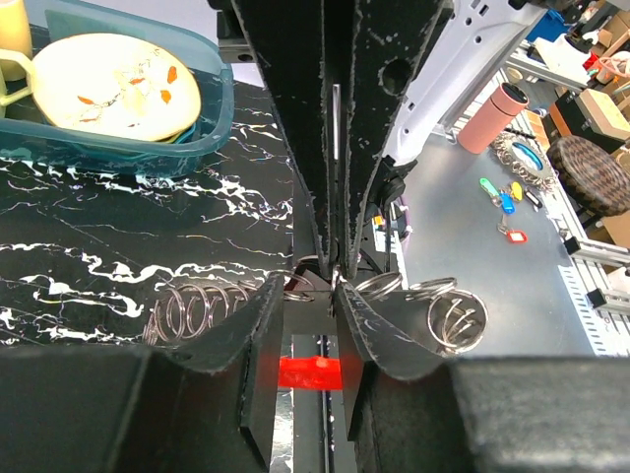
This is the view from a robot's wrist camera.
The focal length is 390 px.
Depth reading at the point at column 462, row 283? -> 59.3 centimeters
Estimate the distance between the camera and the point at column 25, row 62. -> 41.2 centimeters
need distance the point at column 67, row 276 to the point at column 438, row 133 -> 70.6 centimeters
I want to know how far the point at column 67, row 276 is from the camera. -> 40.3 centimeters
Between the point at column 442, row 153 and the point at column 25, row 62, how far is it? -> 67.1 centimeters
Do you think the point at column 442, row 153 or the point at column 273, row 123 is closer to the camera? -> The point at column 273, row 123
What's the camera depth reading for the point at column 42, row 298? -> 38.4 centimeters
What distance is the point at column 438, row 133 from the camera at? -> 80.2 centimeters
